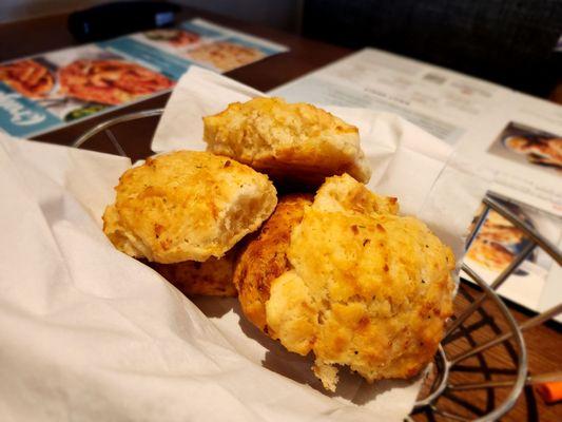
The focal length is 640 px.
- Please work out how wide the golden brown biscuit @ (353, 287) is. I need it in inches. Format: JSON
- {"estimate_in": 3.0}
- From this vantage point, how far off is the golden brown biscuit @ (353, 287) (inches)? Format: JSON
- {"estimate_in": 9.6}
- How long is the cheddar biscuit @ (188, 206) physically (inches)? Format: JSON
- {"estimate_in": 2.9}
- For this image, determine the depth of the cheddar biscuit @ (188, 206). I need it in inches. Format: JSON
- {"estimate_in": 10.5}
